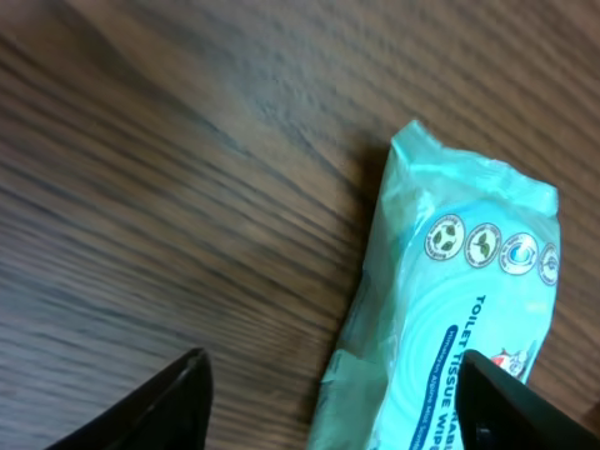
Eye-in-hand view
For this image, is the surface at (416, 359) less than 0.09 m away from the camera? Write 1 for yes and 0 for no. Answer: 0
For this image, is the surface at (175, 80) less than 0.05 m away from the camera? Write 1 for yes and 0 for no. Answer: 0
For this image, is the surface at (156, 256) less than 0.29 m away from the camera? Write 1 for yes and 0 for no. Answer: 1
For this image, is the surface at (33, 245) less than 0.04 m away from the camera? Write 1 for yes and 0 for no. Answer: 0
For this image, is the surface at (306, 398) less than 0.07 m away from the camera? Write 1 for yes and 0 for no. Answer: 0
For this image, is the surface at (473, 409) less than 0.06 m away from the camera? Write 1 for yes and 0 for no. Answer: 0
